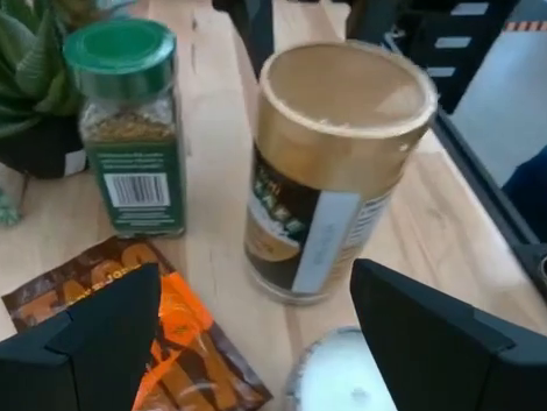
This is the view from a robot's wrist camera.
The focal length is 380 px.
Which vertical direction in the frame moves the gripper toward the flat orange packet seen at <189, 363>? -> Down
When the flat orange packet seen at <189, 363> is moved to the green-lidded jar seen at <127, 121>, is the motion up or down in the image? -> Up
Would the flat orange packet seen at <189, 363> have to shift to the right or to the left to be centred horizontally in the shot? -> Right
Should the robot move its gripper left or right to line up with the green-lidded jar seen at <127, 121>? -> Left
